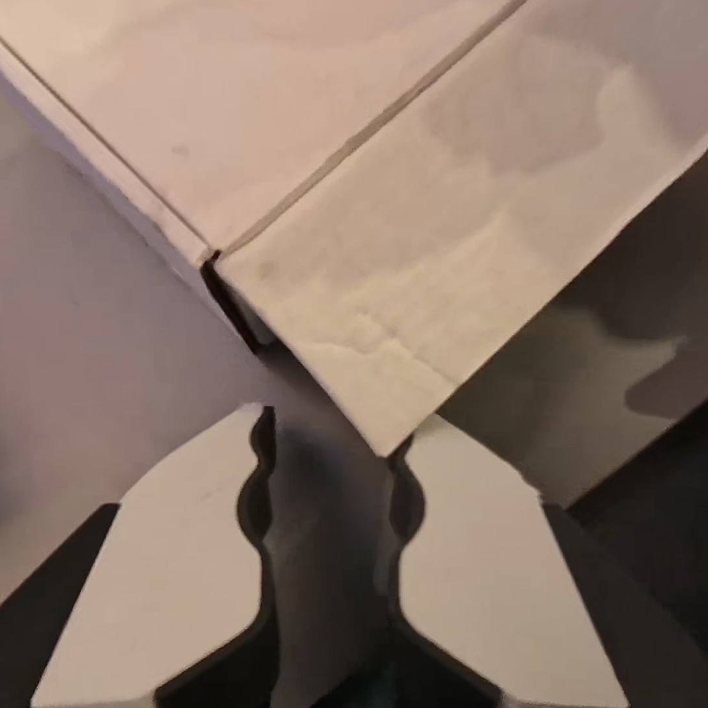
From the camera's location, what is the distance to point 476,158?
0.12 m

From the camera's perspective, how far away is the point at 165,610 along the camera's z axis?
6.7 cm

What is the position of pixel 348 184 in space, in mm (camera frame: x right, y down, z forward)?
(-2, -33, 116)

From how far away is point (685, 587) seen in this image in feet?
0.40

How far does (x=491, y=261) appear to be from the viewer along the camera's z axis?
117mm

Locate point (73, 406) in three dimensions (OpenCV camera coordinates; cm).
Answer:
(-8.6, 1.7, 15.6)

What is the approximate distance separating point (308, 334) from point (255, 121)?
0.151ft

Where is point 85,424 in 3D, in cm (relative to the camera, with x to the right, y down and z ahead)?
(-8.2, 2.2, 15.4)

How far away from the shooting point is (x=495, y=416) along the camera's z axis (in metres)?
0.15

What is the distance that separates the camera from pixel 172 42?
0.410 ft

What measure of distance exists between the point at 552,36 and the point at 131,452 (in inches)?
5.75

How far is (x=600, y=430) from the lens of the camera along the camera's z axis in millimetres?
148

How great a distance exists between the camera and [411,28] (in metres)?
0.13

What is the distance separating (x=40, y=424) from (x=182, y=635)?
11.8 cm

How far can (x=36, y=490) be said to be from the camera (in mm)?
148
